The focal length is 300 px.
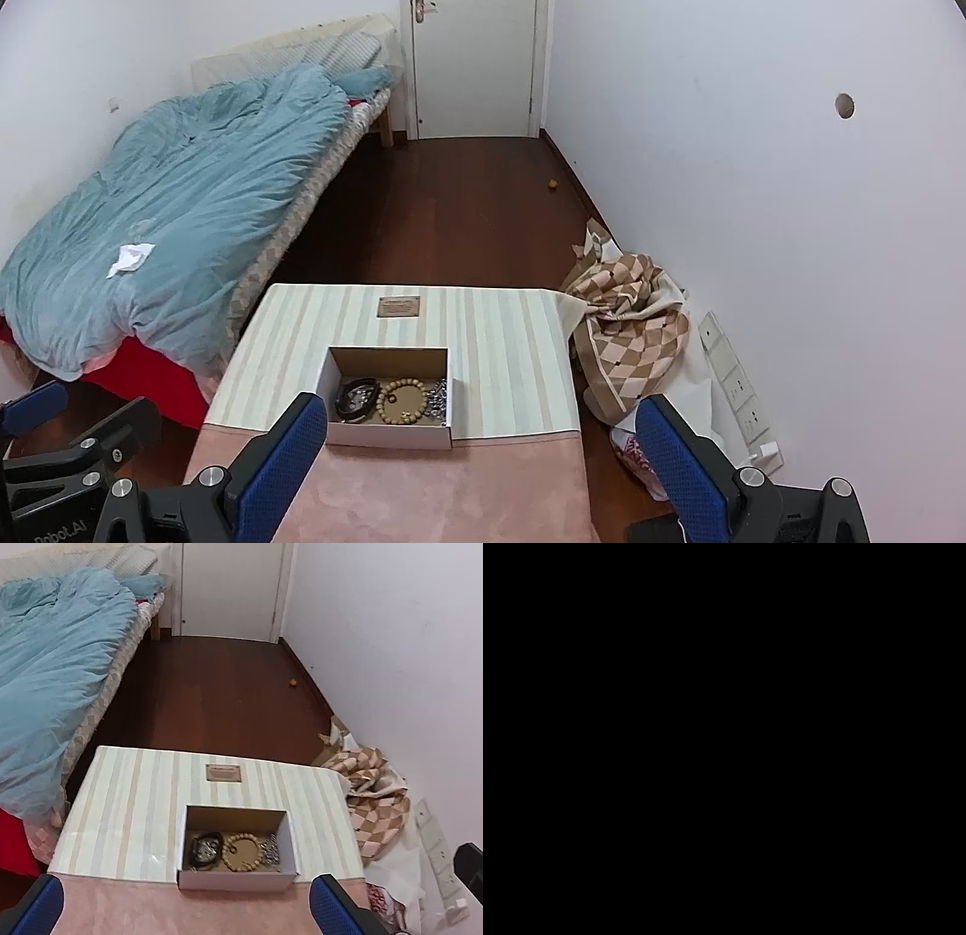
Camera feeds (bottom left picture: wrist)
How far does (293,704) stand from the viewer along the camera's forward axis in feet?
6.030

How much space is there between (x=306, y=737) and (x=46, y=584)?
1845mm

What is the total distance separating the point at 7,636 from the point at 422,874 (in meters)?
1.883

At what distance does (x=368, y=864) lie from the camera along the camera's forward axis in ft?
2.793

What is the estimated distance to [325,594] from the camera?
1700 millimetres

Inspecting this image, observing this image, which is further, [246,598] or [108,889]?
[246,598]

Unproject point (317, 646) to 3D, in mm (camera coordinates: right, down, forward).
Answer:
(516, -615, 1874)

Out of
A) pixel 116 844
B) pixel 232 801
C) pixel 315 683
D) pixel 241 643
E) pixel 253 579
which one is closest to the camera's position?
pixel 116 844

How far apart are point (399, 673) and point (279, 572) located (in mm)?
1602

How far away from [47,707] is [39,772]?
145 mm

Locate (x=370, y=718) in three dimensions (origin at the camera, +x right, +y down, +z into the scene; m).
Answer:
(0.600, -0.112, 1.311)

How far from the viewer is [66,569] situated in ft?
5.784

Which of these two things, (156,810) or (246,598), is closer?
(156,810)

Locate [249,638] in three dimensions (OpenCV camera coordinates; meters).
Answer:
(0.095, -0.904, 2.585)

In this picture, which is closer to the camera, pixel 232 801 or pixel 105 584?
pixel 232 801

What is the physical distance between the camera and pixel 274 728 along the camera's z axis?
1.600 m

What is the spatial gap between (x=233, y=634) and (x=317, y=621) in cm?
92.0

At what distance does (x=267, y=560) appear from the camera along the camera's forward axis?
213.3 cm

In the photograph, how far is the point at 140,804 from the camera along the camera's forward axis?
0.534 meters

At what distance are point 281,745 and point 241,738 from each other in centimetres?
20.1

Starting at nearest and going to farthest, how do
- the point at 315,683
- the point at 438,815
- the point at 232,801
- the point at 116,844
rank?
the point at 116,844 < the point at 232,801 < the point at 438,815 < the point at 315,683

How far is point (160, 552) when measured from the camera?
1857 millimetres

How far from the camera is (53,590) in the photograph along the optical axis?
57.68 inches
